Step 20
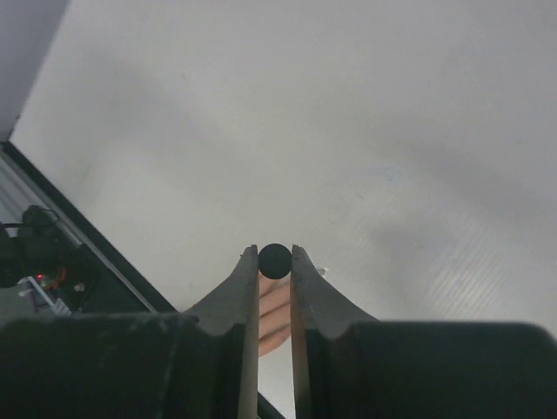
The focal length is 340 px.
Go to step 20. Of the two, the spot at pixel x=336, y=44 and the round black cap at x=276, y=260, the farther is the spot at pixel x=336, y=44.
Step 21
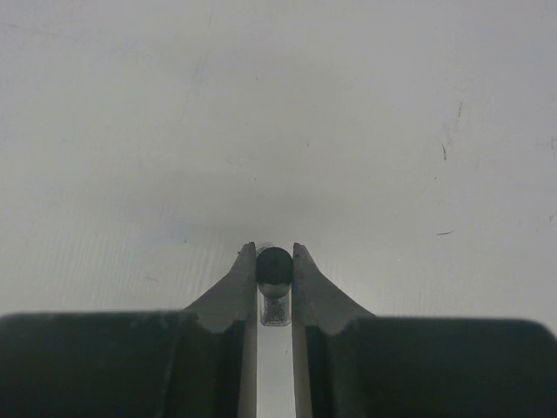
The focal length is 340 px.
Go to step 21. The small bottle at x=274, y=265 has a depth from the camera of 128 millimeters.
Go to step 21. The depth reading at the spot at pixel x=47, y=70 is 267 millimeters.
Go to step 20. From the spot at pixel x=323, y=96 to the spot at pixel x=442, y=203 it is 178 millimeters.
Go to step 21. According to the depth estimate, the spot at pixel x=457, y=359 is 31 millimeters from the camera.
